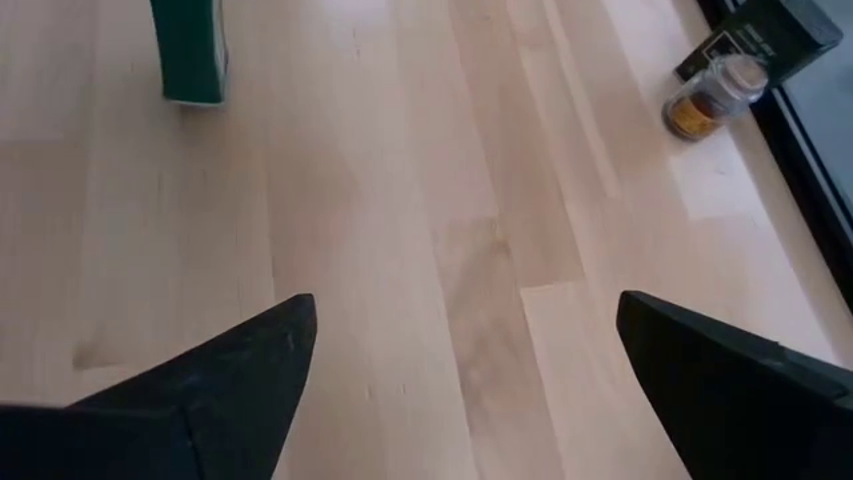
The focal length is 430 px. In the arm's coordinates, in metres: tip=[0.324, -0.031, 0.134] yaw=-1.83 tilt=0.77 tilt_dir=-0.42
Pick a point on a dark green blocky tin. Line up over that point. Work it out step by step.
Dark green blocky tin: at (188, 19)
Where the gripper would land: (404, 371)
Offset right in the image ≈ -0.118 m
Offset up in the image ≈ 0.154 m
Image right, in the arm's axes = (cos(yaw), sin(yaw)) = (cos(-1.83), sin(-1.83)) = (-0.256, -0.967)
Image up, in the arm's axes = (-sin(yaw), cos(yaw)) = (0.967, -0.256)
Move = offset right * image right + offset up * image up = -0.118 * (-0.256, -0.967) + 0.154 * (0.967, -0.256) = (0.179, 0.075) m
Target = tip + move = (0.324, -0.031) + (0.179, 0.075) = (0.503, 0.044) m
Distance to move = sqrt(0.179^2 + 0.075^2) = 0.194 m
Lined up before the move (within 0.02 m)? 0.194 >= 0.02, so no
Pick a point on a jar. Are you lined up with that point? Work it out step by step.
Jar: at (717, 94)
Where the gripper would land: (404, 371)
Offset right in the image ≈ 0.203 m
Offset up in the image ≈ 0.179 m
Image right, in the arm's axes = (cos(yaw), sin(yaw)) = (cos(-1.83), sin(-1.83)) = (-0.256, -0.967)
Image up, in the arm's axes = (-sin(yaw), cos(yaw)) = (0.967, -0.256)
Move = offset right * image right + offset up * image up = 0.203 * (-0.256, -0.967) + 0.179 * (0.967, -0.256) = (0.121, -0.242) m
Target = tip + move = (0.324, -0.031) + (0.121, -0.242) = (0.445, -0.273) m
Distance to move = sqrt(0.121^2 + (-0.242)^2) = 0.271 m
Lined up (within 0.02 m)? 0.271 >= 0.02, so no
